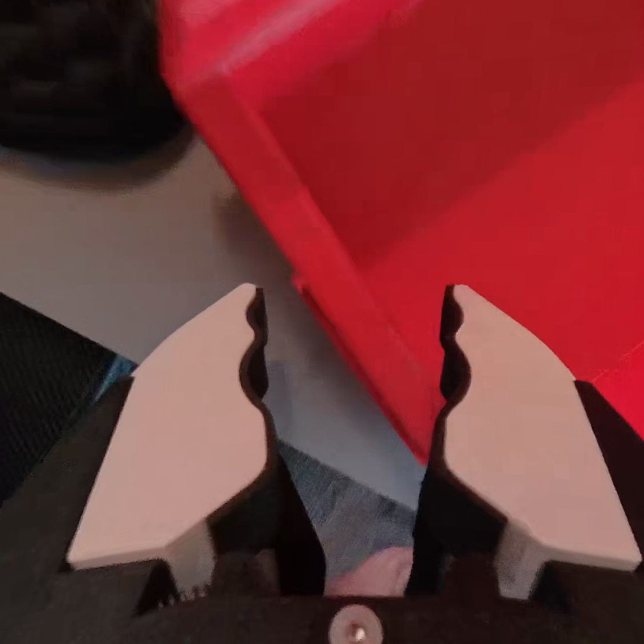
what depth is point (446,229) at
Tell me briefly. Answer: 18.9 cm.
Of the two, point (20,79) and point (419,105), which one is farther back? Answer in a sentence. Answer: That would be point (419,105).
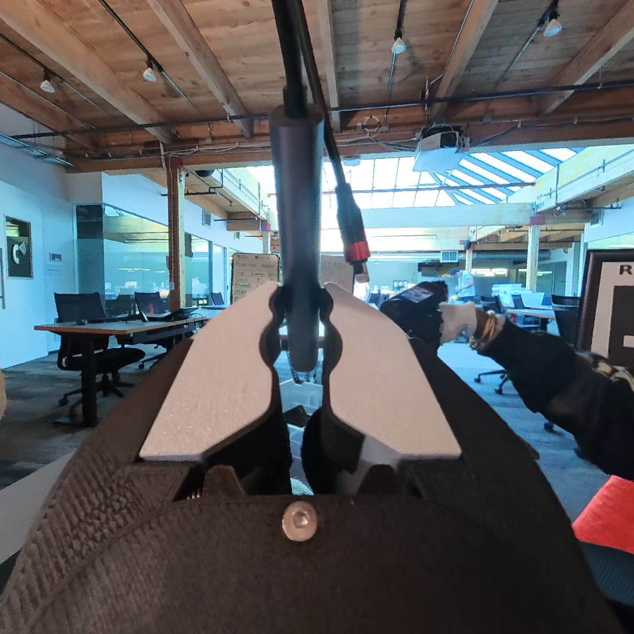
what depth is point (350,344) at
Tell me briefly. Answer: 9.3 cm.
Of the two, point (443,11) and point (343,89), which one is farther back? Answer in a sentence. Answer: That would be point (343,89).
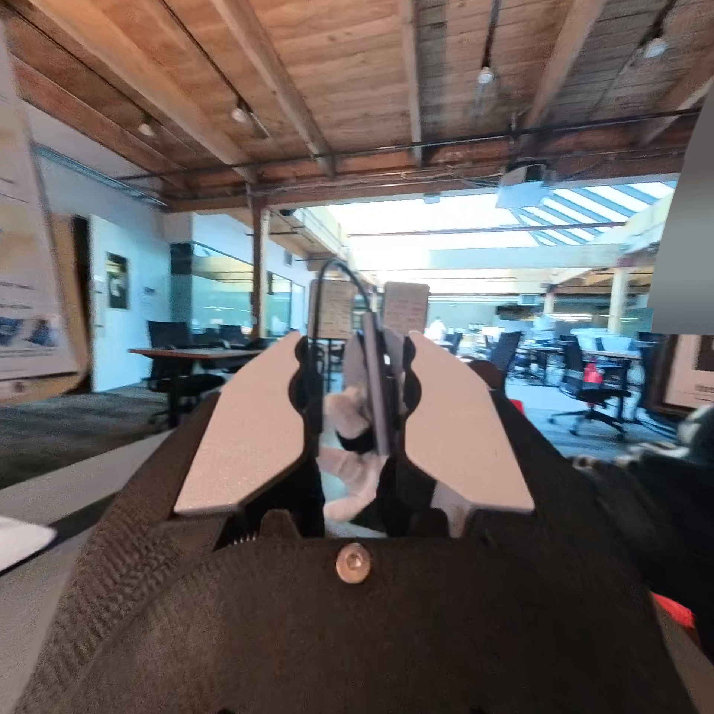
what depth is point (472,147) at
Tell me briefly. Answer: 387.6 cm.
Of the two, point (229,112) and point (252,45), which one is farther back? Answer in a sentence. Answer: That would be point (229,112).
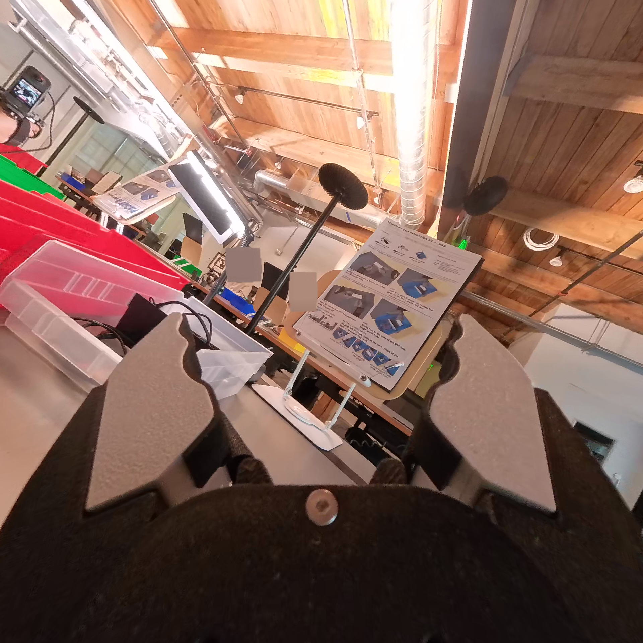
what depth is point (184,273) at
Tell me briefly. Answer: 252.6 cm.
Of the two, point (293,148) and point (165,261), which one is farther back? Answer in a sentence. Answer: That would be point (293,148).
